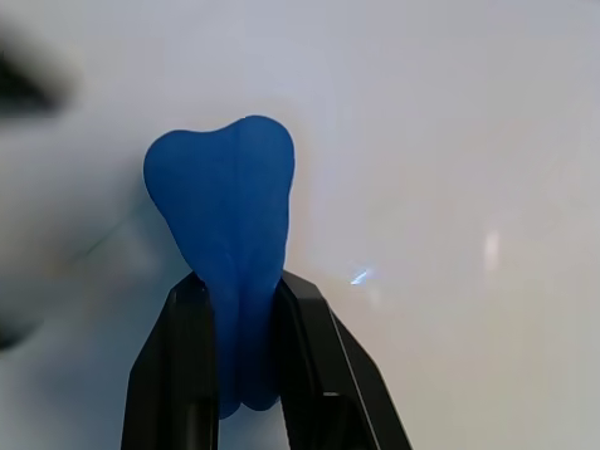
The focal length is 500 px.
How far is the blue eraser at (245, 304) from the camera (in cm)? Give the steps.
True size ≈ 7.1 cm
Opposite edges: (212, 131), (266, 409)
Size in the image = √((266 − 212)² + (409 − 131)²) = 283 px
Depth = focal length × true size ÷ size in the image = 500 × 7.1 ÷ 283 = 12.5 cm
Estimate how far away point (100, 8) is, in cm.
17.2
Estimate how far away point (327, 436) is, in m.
0.085
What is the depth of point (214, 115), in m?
0.163
